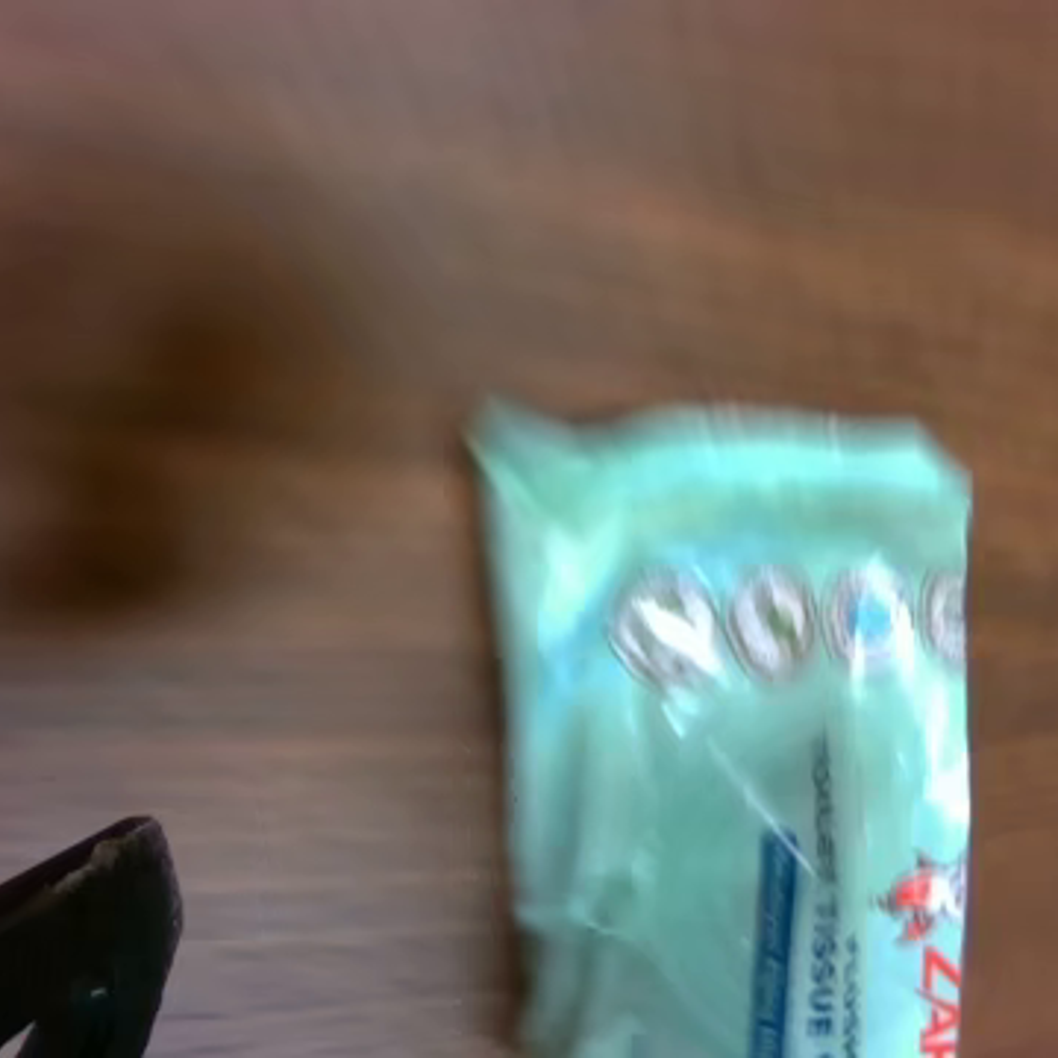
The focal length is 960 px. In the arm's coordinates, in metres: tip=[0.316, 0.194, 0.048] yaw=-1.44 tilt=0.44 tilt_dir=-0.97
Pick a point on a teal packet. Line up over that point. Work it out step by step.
Teal packet: at (727, 545)
Spot straight below the gripper: (477, 672)
Gap right in the picture ~ 0.037 m
Gap up in the picture ~ 0.019 m
Picture right, in the arm's axes = (cos(yaw), sin(yaw)) = (cos(-1.44), sin(-1.44)) = (0.130, -0.991)
Picture up, in the arm's axes = (-sin(yaw), cos(yaw)) = (0.991, 0.130)
Move = gap right * picture right + gap up * picture up = 0.037 * (0.130, -0.991) + 0.019 * (0.991, 0.130) = (0.024, -0.034) m
Goal = tip + move = (0.316, 0.194) + (0.024, -0.034) = (0.340, 0.160) m
Length of the move = sqrt(0.024**2 + (-0.034)**2) = 0.042 m
Lined up to begin with (within 0.02 m)? 0.042 >= 0.02, so no
